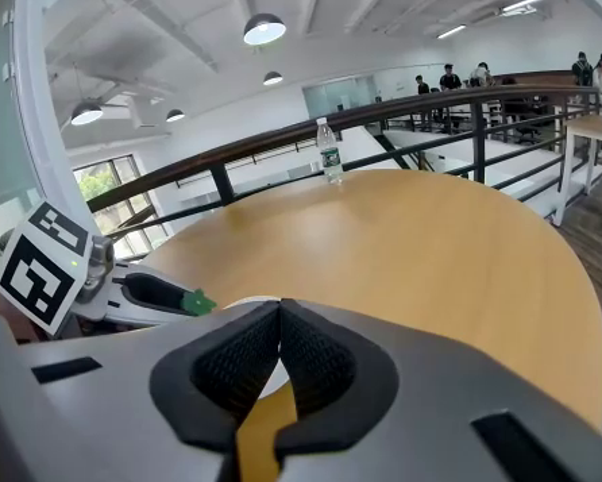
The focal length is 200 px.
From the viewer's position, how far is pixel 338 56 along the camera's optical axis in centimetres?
425.3

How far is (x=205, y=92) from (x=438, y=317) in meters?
6.396

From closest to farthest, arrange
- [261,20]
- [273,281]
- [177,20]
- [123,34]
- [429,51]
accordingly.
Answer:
1. [273,281]
2. [261,20]
3. [123,34]
4. [177,20]
5. [429,51]

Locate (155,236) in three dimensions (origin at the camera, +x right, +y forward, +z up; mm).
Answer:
(-4022, 4945, -34)

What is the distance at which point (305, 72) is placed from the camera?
441.8cm

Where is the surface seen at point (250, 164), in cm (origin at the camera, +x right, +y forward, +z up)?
(-136.8, 510.7, 205.6)

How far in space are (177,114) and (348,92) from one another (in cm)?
488.3

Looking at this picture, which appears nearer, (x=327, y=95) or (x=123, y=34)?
(x=123, y=34)

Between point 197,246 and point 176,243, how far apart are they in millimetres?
117

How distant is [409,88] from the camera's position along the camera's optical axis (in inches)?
193.24

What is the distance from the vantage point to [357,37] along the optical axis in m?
3.961

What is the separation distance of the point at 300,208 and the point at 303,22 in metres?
5.725

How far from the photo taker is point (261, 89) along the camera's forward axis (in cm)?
450.6

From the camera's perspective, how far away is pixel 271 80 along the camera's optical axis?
3.761 m

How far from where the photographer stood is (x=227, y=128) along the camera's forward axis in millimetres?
4870

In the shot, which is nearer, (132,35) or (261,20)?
(261,20)

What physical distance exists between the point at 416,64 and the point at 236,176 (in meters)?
6.640

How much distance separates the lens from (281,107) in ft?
15.740

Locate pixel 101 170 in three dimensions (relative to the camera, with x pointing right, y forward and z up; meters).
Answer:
(-5.306, 3.779, 1.608)

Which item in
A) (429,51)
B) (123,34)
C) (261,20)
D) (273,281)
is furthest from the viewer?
(429,51)

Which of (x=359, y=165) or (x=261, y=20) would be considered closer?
(x=359, y=165)

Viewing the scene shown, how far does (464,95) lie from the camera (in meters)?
0.673

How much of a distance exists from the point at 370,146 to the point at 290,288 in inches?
168.04
